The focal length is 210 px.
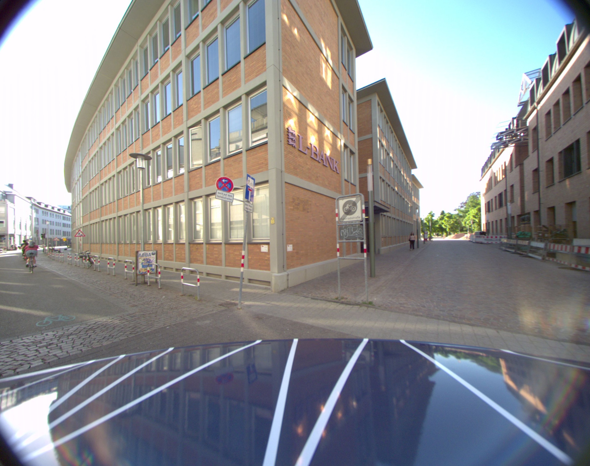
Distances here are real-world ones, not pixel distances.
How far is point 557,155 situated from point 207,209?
79.2ft

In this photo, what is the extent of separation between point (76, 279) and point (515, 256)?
25718 millimetres

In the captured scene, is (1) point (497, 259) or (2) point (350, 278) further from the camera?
(1) point (497, 259)

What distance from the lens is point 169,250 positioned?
33.8 feet

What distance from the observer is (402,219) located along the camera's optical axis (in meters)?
26.6

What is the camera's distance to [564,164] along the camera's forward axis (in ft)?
47.3

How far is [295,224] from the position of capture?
23.7 ft

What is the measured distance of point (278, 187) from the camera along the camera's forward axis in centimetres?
631

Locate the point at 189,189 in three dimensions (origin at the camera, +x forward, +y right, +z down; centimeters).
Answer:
(916, -474, -204)

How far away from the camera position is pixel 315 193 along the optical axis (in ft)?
27.5

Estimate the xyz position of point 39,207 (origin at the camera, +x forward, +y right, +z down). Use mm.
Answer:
(76106, -94163, -10262)

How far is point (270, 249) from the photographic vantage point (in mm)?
6410

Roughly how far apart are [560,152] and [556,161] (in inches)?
30.3

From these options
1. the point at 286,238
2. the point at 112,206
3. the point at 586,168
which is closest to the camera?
the point at 286,238

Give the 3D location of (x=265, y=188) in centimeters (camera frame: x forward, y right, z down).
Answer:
(674, -99, -152)

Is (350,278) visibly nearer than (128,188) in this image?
Yes

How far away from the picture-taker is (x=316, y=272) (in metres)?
7.83

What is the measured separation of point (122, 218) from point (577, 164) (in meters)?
30.0

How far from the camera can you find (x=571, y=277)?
7.68 metres

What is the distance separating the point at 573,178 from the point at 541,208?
560cm

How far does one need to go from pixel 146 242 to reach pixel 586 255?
2023cm

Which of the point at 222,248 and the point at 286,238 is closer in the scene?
the point at 286,238

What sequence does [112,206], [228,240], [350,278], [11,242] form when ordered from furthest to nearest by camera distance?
[11,242] → [112,206] → [350,278] → [228,240]
